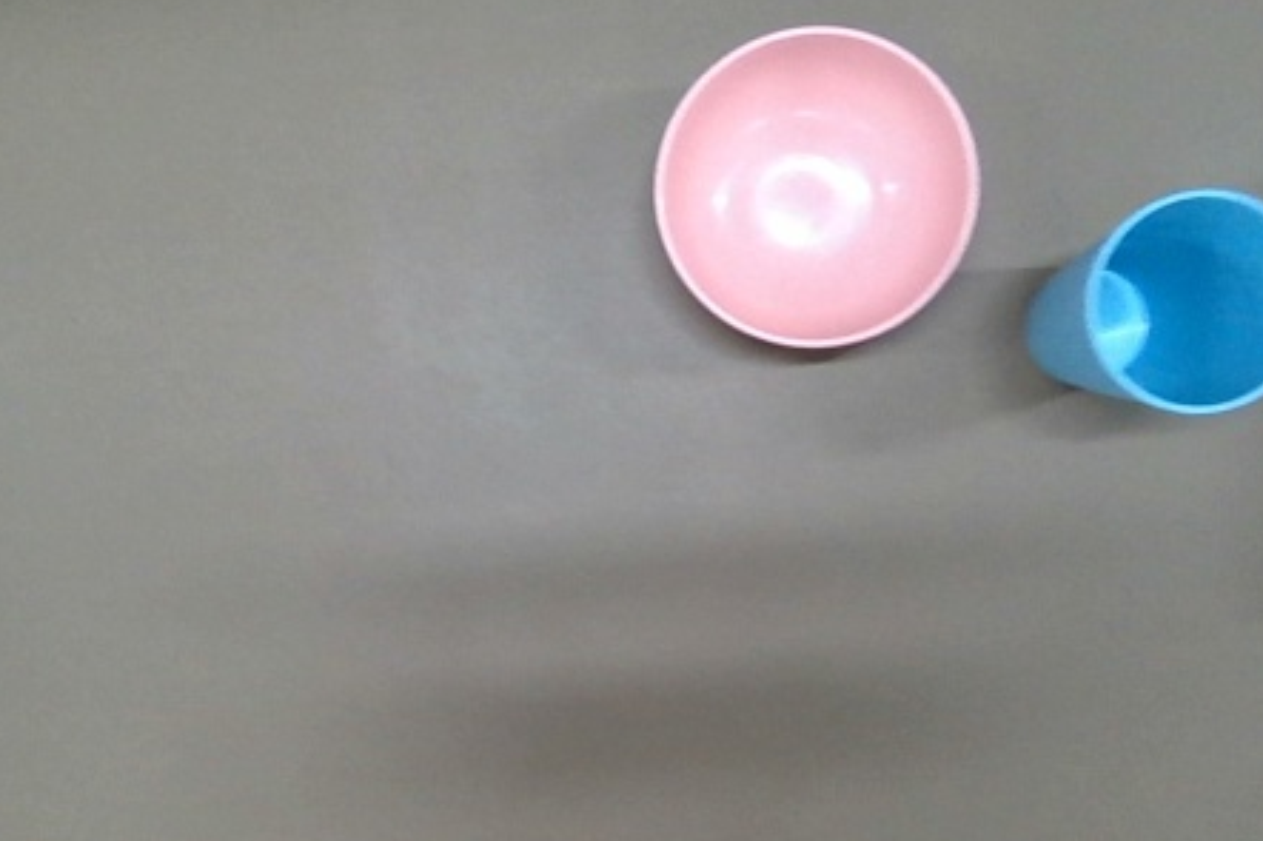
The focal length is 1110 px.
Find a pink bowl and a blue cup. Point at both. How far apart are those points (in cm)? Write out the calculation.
Pink bowl: pixel (816, 183), depth ≈ 50.6 cm
Blue cup: pixel (1190, 303), depth ≈ 47.1 cm
Offset across the image ≈ 16.4 cm
Depth offset = 50.6 − 47.1 = 3.5 cm
Straight-line distance = √(offset across the image² + depth offset²) = √(16.4² + 3.5²) = 16.8 cm
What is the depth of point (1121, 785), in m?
0.526
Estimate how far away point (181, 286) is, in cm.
54.7
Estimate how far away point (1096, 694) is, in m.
0.525
